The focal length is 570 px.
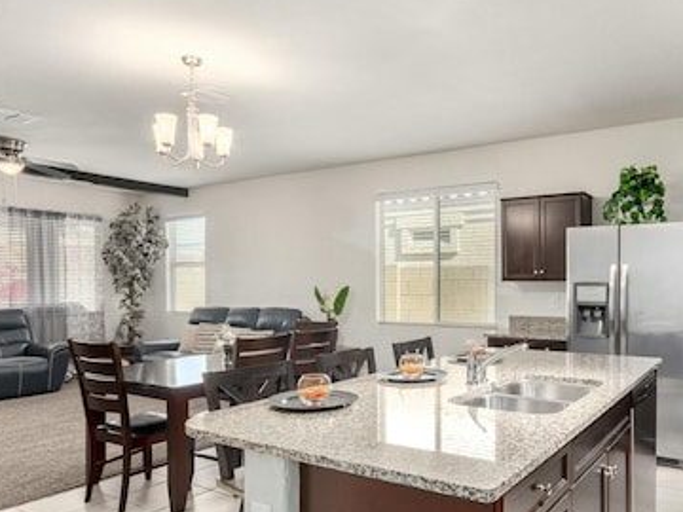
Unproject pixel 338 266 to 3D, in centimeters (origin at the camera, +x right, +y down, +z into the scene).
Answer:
(0, 14, 701)

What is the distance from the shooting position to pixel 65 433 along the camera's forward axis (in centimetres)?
531

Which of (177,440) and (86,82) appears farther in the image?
(86,82)

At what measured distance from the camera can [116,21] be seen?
10.9 feet

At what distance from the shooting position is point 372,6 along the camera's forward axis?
3.00m

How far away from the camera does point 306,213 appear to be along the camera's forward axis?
7.39 m

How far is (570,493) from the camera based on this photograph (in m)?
1.66

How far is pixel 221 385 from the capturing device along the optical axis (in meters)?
2.34

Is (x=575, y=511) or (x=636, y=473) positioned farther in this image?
(x=636, y=473)

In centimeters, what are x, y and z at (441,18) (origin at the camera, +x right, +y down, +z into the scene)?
(54, -126, 309)

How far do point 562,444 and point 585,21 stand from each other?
2.45m

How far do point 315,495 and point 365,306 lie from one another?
204 inches

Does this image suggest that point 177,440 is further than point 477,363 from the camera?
Yes

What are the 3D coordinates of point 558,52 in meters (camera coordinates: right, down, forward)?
(1.34, -1.25, 3.46)

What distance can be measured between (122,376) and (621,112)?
4.16 meters

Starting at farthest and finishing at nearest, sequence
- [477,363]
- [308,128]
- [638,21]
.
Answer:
[308,128] > [638,21] > [477,363]

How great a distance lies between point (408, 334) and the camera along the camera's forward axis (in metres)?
6.34

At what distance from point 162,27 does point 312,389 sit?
7.70 feet

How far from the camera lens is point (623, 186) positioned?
14.7 feet

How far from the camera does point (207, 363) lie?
432cm

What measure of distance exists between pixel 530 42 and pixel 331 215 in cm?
404

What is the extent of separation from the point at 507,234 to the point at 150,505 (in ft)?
11.9

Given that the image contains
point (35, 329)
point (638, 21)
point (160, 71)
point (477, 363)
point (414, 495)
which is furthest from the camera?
point (35, 329)
